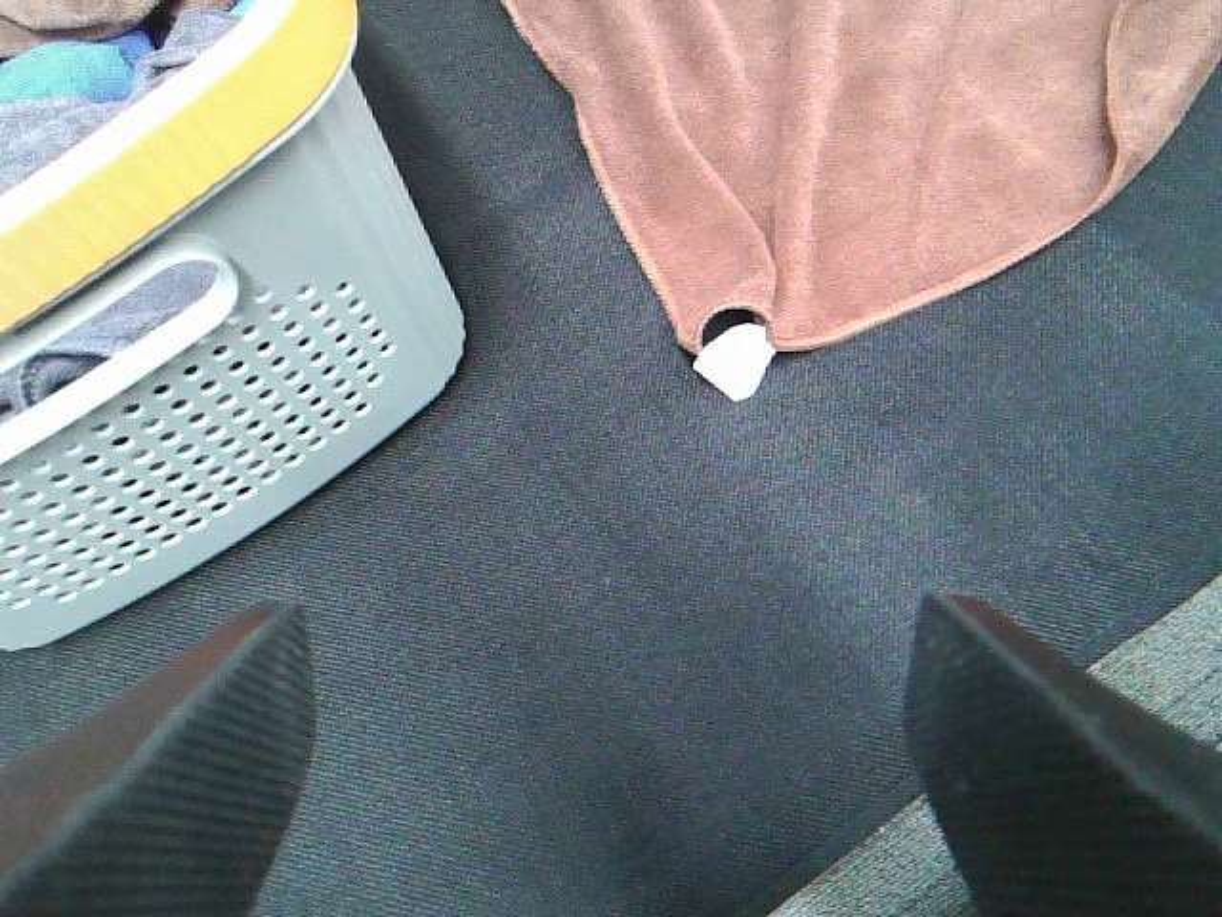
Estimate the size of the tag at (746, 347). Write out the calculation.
Physical size ~ 3.0 cm
Endpoints: (716, 386), (763, 326)
Apparent size = sqrt((763 - 716)**2 + (386 - 326)**2) = 76 px
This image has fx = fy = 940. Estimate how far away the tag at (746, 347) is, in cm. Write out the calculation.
Distance from the camera = focal length * physical size / apparent size = 940 * 3.0 / 76 = 37.1 cm
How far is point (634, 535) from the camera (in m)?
0.361
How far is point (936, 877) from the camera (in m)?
0.301
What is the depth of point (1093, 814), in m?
0.081
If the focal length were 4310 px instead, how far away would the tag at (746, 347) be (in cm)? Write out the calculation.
Distance from the camera = focal length * physical size / apparent size = 4310 * 3.0 / 76 = 170.1 cm
